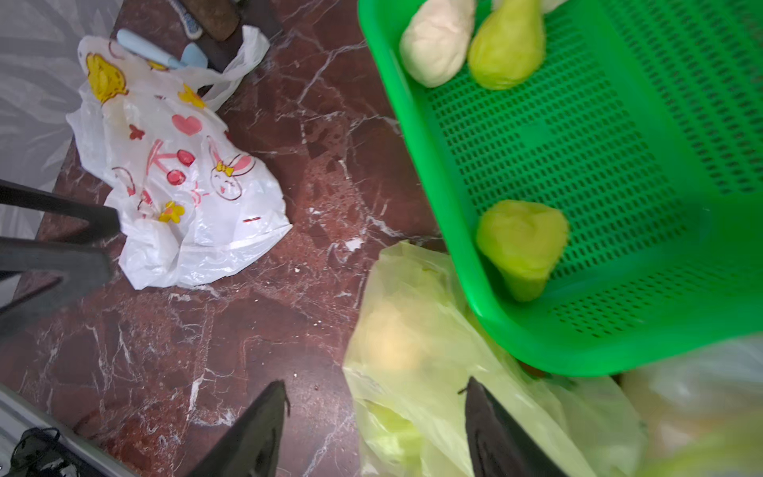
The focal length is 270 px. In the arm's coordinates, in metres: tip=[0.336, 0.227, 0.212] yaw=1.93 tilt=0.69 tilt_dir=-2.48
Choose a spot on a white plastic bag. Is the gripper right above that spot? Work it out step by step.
White plastic bag: at (197, 197)
Spot straight below the gripper: (410, 339)
Error right in the image: about -0.274 m
Error up in the image: about 0.144 m
Image right, in the arm's axes = (cos(yaw), sin(yaw)) = (cos(1.93), sin(1.93)) = (-0.352, 0.936)
Image up, in the arm's axes = (-sin(yaw), cos(yaw)) = (-0.936, -0.352)
Move = error right * image right + error up * image up = -0.274 * (-0.352, 0.936) + 0.144 * (-0.936, -0.352) = (-0.038, -0.307) m
Target = tip + move = (0.336, 0.227) + (-0.038, -0.307) = (0.298, -0.080) m
Distance to move = sqrt((-0.038)^2 + (-0.307)^2) = 0.309 m
Lined up (within 0.02 m)? 0.309 >= 0.02, so no
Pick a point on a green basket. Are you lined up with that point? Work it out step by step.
Green basket: at (626, 138)
Spot straight below the gripper: (410, 339)
Error right in the image: about 0.211 m
Error up in the image: about 0.177 m
Image right, in the arm's axes = (cos(yaw), sin(yaw)) = (cos(1.93), sin(1.93)) = (-0.352, 0.936)
Image up, in the arm's axes = (-sin(yaw), cos(yaw)) = (-0.936, -0.352)
Move = error right * image right + error up * image up = 0.211 * (-0.352, 0.936) + 0.177 * (-0.936, -0.352) = (-0.240, 0.135) m
Target = tip + move = (0.336, 0.227) + (-0.240, 0.135) = (0.096, 0.362) m
Distance to move = sqrt((-0.240)^2 + 0.135^2) = 0.275 m
Lined up (within 0.02 m)? 0.275 >= 0.02, so no
